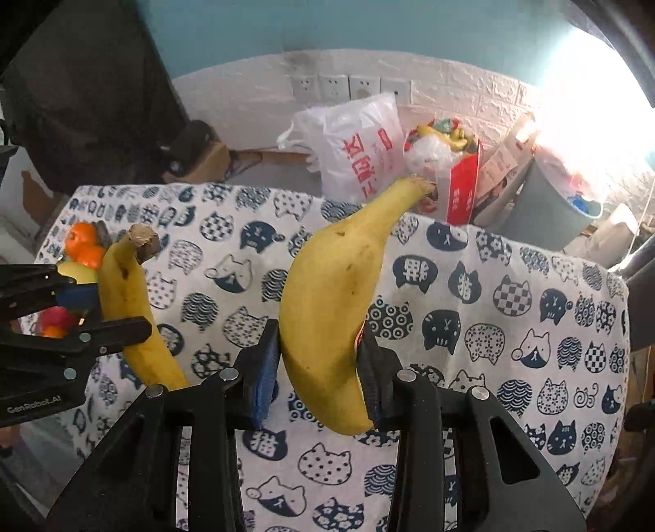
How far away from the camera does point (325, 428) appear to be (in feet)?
0.552

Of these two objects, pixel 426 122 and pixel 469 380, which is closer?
pixel 469 380

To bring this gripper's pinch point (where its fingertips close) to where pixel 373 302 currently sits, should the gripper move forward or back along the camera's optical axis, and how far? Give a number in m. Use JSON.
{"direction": "forward", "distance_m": 0.078}

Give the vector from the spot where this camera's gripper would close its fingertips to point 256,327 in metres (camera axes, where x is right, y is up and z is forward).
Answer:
(-0.054, -0.018, 0.083)

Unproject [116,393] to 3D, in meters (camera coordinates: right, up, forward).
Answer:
(-0.204, -0.131, 0.172)

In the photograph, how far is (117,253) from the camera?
0.366ft

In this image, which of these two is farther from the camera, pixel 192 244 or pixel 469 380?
pixel 192 244

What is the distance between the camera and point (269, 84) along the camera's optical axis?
62.0 centimetres

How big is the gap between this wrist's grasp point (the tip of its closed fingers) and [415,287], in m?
0.110

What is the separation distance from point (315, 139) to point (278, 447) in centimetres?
62.1

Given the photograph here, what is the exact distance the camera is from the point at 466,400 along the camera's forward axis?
0.200 feet

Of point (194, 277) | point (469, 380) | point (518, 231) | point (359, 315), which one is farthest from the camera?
point (518, 231)

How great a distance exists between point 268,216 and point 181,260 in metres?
0.105

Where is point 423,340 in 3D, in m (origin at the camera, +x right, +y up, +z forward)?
(0.087, -0.061, 0.186)

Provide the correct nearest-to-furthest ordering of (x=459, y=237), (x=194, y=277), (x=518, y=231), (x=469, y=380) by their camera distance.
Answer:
(x=469, y=380), (x=459, y=237), (x=194, y=277), (x=518, y=231)

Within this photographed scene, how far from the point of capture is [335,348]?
0.094m

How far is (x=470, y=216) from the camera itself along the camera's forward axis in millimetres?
589

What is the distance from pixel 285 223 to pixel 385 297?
0.118m

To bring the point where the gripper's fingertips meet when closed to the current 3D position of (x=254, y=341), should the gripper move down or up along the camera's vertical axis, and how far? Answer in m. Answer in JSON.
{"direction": "down", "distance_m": 0.029}

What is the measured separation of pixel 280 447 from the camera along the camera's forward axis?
16.2cm

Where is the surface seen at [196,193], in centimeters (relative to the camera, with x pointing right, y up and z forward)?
(-15.0, 9.0, 28.1)

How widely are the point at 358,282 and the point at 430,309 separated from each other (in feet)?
0.434

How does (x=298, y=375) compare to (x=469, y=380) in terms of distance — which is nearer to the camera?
(x=298, y=375)

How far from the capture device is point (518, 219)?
0.524 meters

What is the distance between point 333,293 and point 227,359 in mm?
155

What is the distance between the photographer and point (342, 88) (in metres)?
0.573

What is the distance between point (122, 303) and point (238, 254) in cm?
13.6
